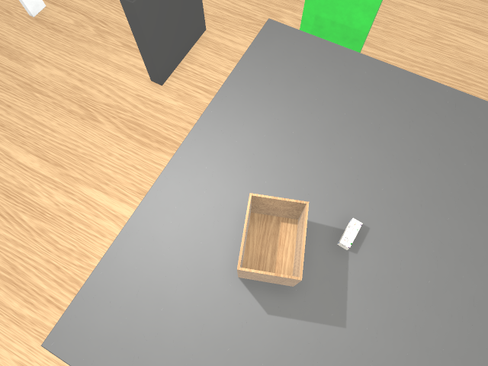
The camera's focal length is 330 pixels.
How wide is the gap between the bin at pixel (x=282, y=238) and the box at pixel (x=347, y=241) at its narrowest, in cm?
8.8
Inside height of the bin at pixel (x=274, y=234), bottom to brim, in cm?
11.1
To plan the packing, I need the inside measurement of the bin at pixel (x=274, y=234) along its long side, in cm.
14.4
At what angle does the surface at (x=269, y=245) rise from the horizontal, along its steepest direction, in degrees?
0
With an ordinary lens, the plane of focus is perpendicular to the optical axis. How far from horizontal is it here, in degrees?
23
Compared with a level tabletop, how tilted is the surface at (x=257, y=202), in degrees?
90
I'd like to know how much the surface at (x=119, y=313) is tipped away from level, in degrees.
0
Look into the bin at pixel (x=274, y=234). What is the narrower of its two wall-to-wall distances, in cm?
11.1
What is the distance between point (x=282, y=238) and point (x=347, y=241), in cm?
14.1
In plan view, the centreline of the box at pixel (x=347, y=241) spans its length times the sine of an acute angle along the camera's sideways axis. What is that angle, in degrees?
34
